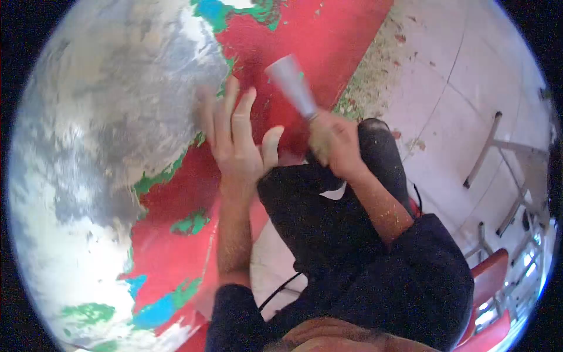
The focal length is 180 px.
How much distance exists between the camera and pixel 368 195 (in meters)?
0.311

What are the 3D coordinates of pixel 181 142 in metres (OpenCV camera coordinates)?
(-0.158, -0.062, 0.233)

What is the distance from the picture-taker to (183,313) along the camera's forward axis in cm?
91.2

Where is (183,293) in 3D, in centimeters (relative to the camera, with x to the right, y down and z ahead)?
(-46.5, 49.6, 60.5)

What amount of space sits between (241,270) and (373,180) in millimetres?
303

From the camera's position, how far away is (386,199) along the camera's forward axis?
0.305m

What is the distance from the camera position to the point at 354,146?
27.1cm

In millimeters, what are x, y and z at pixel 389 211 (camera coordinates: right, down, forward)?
(201, 55, 310)

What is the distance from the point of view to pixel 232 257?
0.317m

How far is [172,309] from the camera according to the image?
557 mm

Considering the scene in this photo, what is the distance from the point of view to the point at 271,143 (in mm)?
212

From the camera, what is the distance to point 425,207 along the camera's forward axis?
0.792 m

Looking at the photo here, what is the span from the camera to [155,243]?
0.316 m
